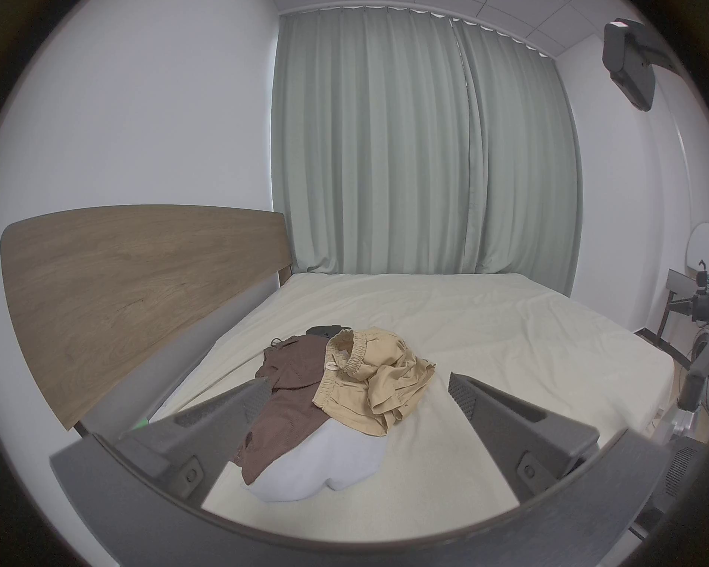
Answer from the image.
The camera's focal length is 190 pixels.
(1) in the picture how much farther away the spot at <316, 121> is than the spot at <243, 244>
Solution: Roughly 27.3cm
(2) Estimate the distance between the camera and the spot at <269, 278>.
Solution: Roughly 119.5cm
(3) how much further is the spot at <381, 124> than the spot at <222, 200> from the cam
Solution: Roughly 36.5cm
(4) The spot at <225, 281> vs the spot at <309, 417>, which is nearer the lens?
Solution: The spot at <309, 417>
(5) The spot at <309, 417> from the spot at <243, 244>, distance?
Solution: Roughly 82.2cm
